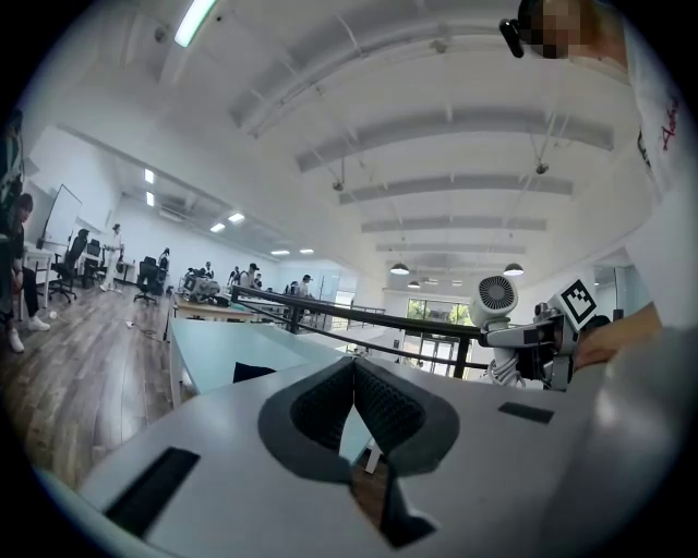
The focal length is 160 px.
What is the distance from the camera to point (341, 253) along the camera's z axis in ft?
16.382

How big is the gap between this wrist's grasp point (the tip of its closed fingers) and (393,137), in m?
3.087

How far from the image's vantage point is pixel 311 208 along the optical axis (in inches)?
144.34

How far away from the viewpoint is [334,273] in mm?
5889

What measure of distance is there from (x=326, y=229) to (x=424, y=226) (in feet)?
9.471

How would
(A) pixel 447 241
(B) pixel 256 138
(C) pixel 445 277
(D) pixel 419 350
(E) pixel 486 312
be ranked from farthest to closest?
1. (D) pixel 419 350
2. (C) pixel 445 277
3. (A) pixel 447 241
4. (B) pixel 256 138
5. (E) pixel 486 312

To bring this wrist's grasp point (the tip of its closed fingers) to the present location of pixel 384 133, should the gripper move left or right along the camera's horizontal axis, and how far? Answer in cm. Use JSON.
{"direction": "right", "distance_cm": 53.3}

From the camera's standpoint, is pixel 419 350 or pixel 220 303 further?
pixel 419 350

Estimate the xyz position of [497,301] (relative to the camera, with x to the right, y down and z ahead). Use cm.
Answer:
(22.5, 4.0, 20.2)

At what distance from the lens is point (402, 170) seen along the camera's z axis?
9.955 feet

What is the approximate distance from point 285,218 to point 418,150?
2.832 metres

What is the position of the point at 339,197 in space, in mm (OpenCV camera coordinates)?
(-316, -2112, 4225)

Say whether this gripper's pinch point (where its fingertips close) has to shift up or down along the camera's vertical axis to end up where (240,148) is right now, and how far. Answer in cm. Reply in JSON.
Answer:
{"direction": "up", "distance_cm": 208.6}

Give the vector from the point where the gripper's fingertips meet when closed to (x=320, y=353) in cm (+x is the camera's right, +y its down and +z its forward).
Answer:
(-19.1, 40.8, 79.4)

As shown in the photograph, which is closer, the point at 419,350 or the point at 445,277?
the point at 445,277

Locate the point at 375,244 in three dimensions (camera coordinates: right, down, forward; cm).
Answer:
(101.8, -128.7, 677.4)

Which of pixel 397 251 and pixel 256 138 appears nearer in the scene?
pixel 256 138

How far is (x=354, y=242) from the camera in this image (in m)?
5.603

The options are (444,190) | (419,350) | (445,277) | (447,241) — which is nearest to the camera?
(444,190)

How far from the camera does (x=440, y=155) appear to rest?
7.965 ft

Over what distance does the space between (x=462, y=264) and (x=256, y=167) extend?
692.6cm

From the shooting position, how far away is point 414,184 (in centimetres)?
330.9

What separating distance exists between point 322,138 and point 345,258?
3.382 m

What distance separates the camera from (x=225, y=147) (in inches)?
68.28

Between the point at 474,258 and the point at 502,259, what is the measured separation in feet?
3.499

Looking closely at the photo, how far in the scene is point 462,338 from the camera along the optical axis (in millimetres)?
859

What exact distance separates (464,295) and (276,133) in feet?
24.826
